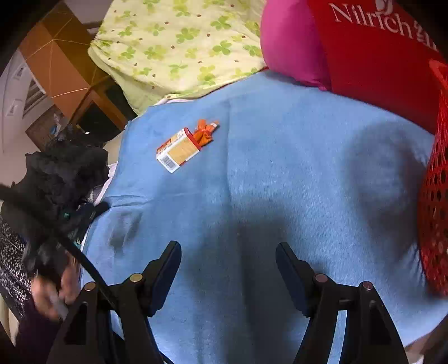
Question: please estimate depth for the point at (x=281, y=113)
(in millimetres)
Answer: 277 mm

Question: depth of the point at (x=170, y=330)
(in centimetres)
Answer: 15.2 cm

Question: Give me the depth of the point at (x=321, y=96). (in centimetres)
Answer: 26.1 cm

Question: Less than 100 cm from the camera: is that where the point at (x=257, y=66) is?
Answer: Yes

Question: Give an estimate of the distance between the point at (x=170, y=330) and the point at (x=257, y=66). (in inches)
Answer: 35.3 in

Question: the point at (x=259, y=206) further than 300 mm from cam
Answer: No

